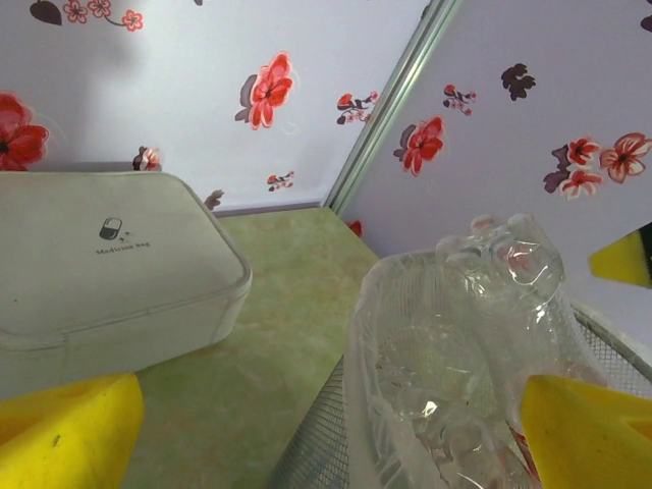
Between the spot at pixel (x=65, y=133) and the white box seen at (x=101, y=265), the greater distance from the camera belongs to the spot at pixel (x=65, y=133).
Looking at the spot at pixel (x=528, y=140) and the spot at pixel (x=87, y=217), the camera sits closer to the spot at pixel (x=87, y=217).
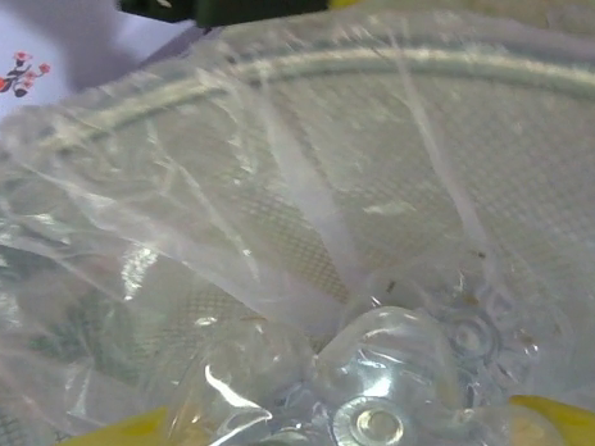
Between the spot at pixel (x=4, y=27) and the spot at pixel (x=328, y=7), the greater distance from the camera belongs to the spot at pixel (x=4, y=27).
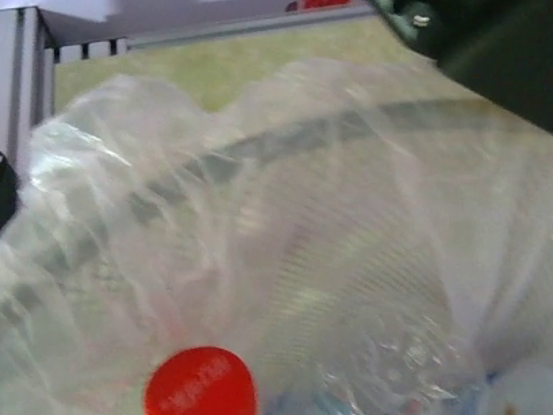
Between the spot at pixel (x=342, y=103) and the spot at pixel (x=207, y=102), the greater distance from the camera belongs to the spot at pixel (x=207, y=102).
